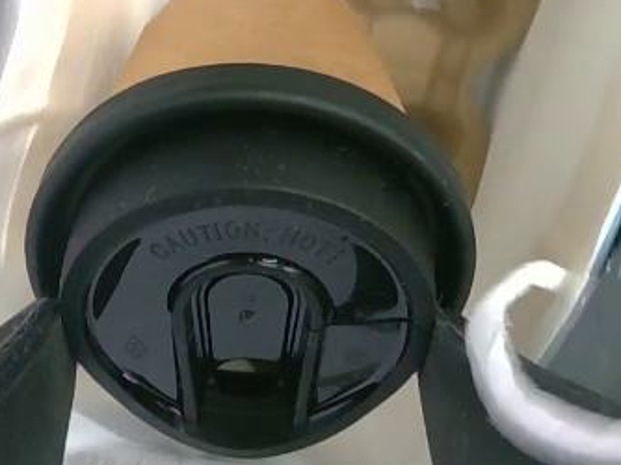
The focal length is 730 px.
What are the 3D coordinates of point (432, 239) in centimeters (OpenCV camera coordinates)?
(2.3, 0.1, 14.0)

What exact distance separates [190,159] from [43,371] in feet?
0.136

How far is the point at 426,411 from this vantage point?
0.133 metres

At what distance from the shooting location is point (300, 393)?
5.90 inches

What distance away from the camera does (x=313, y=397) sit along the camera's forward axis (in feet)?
0.494

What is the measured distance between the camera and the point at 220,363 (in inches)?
5.82

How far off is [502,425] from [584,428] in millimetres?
12

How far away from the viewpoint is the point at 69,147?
0.128m

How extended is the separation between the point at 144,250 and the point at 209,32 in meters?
0.050

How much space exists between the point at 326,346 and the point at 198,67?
0.058m

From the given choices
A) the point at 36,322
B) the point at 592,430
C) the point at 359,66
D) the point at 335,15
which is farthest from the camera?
the point at 335,15

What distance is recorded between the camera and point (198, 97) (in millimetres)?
121

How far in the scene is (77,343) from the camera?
13.5 cm

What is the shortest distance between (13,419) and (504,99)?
1.095 feet

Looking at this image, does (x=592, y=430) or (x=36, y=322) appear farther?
(x=36, y=322)

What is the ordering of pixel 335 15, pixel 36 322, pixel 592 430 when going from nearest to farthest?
pixel 592 430
pixel 36 322
pixel 335 15

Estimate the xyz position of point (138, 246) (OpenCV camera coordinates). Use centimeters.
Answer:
(-3.0, 0.2, 12.5)

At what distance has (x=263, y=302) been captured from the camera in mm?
137

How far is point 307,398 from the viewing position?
0.150 metres

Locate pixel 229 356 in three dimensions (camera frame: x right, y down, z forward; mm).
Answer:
(-16, 25, 147)

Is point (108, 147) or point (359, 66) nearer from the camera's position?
point (108, 147)

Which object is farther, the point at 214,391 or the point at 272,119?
the point at 214,391
